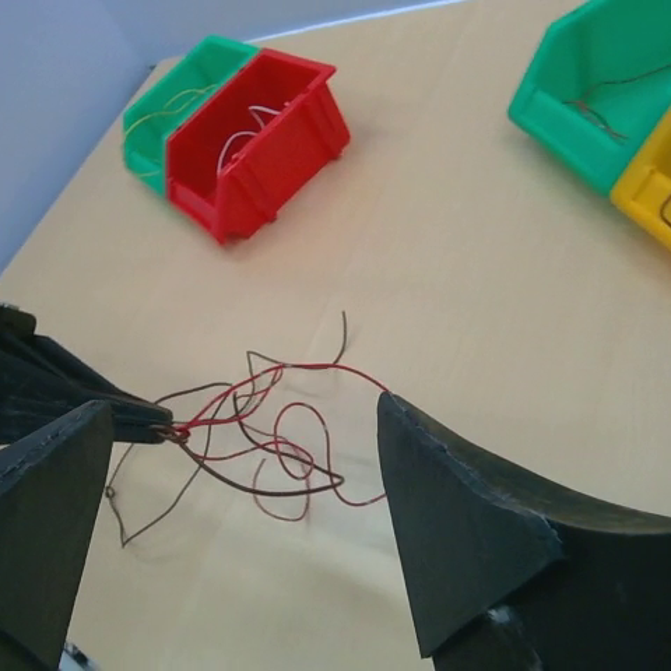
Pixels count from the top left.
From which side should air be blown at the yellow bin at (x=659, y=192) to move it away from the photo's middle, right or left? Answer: left
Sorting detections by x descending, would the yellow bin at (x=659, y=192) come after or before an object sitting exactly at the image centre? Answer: before
